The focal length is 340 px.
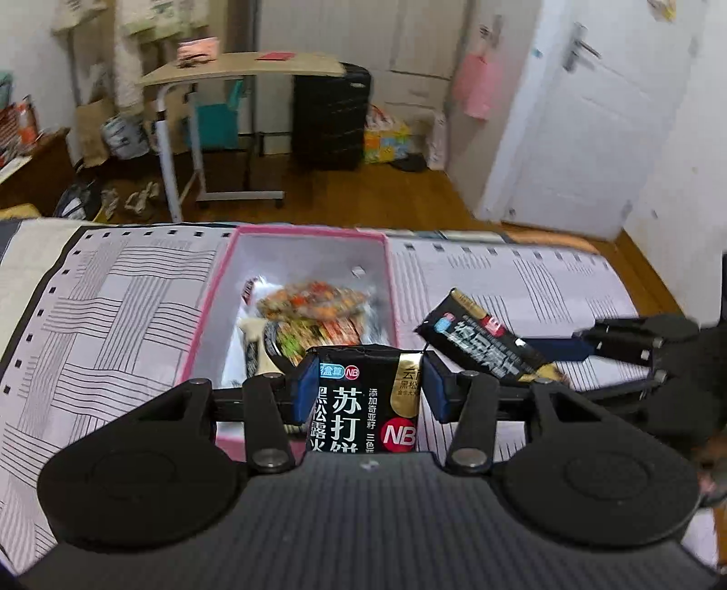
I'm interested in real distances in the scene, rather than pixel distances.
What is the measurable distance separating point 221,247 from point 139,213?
3.170 ft

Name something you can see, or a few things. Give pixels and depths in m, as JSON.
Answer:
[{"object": "pink box", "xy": [214, 290], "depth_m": 0.352}, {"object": "black cracker pack", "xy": [364, 400], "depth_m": 0.142}, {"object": "bed", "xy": [105, 299], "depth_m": 0.421}]

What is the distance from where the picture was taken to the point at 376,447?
0.134m

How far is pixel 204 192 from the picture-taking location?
1.262 meters

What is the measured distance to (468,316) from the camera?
0.223 metres

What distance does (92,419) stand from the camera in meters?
0.291

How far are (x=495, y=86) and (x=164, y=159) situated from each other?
130.5cm

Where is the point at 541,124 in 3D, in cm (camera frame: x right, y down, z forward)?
(72.7, -65.5, 117.3)

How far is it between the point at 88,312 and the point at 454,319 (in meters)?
0.525

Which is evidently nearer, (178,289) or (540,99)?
(178,289)

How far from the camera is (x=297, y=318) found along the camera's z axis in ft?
1.226

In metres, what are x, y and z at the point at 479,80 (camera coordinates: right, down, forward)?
(0.483, -0.863, 1.216)

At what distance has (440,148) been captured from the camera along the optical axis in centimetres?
174.6

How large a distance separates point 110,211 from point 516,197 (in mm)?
1836

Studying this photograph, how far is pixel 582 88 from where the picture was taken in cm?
103.3

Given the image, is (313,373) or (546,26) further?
(546,26)

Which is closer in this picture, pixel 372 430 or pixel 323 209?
pixel 372 430

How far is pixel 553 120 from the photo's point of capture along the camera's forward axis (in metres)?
1.153
